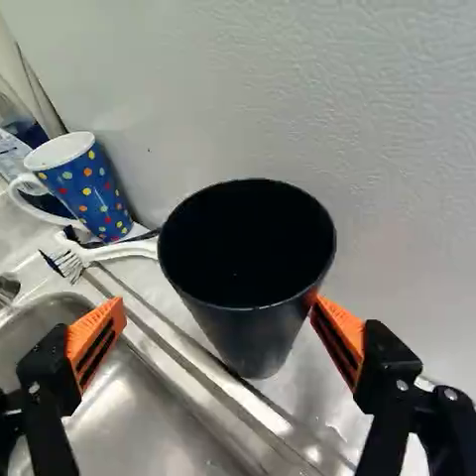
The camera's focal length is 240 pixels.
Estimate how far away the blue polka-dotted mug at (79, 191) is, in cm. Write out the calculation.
Physical span: about 12.5 cm
Opposite edges: (33, 215), (112, 175)
Span in the image = sqrt((112 - 33)^2 + (215 - 175)^2) = 89 px
Distance = focal length * physical span / span in the image = 240 * 12.5 / 89 = 33.7 cm
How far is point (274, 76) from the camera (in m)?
0.12
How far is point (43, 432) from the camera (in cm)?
8.6
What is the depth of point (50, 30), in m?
0.22
